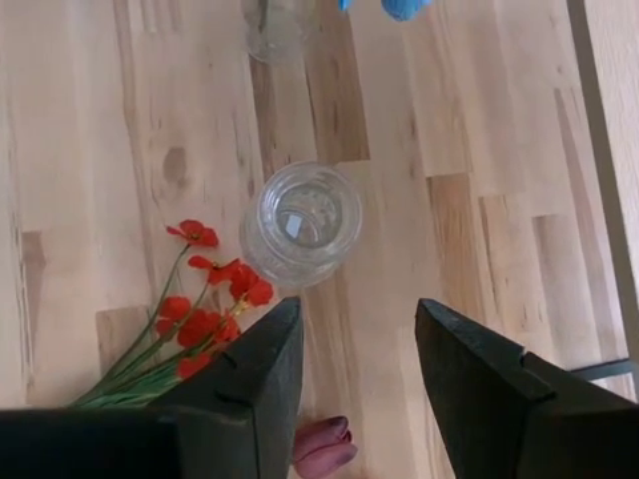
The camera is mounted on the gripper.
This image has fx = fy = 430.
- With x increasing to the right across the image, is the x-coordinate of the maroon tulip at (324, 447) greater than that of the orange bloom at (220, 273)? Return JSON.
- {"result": "yes"}
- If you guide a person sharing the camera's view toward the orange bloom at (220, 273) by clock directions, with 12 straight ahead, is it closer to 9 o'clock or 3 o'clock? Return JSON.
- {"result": "9 o'clock"}
